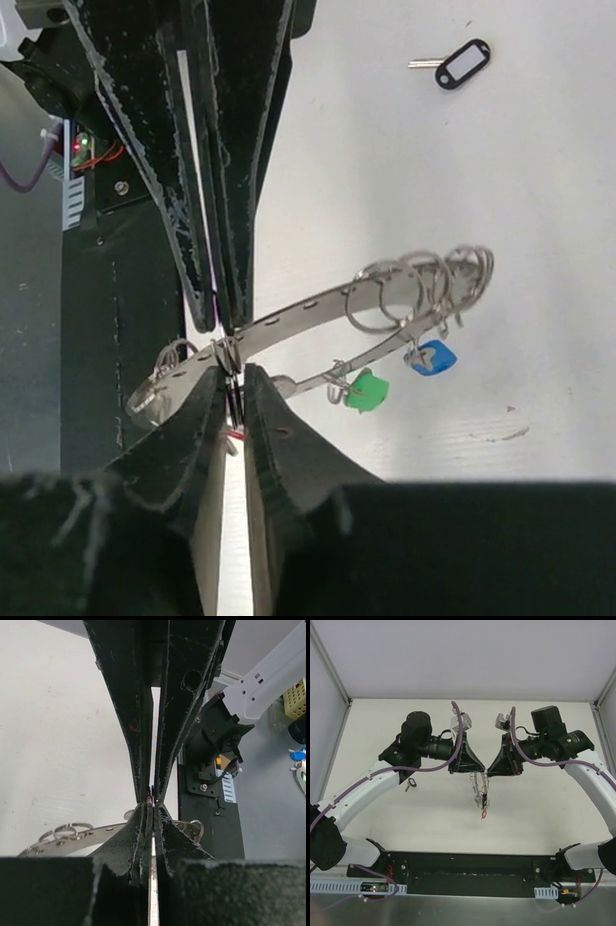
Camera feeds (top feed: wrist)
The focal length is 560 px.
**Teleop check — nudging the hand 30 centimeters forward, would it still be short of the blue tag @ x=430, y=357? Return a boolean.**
false

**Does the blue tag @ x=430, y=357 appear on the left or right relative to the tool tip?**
right

